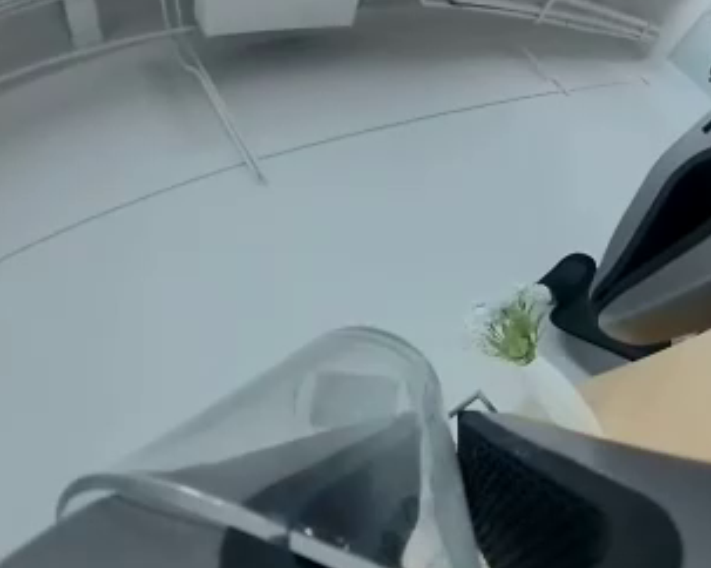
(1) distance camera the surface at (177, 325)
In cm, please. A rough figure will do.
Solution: 105 centimetres, roughly.
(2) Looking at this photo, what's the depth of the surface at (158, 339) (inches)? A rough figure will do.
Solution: Its depth is about 40 inches.
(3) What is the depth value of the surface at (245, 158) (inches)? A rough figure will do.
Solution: That's 52 inches.
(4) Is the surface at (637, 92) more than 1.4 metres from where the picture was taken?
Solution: Yes.
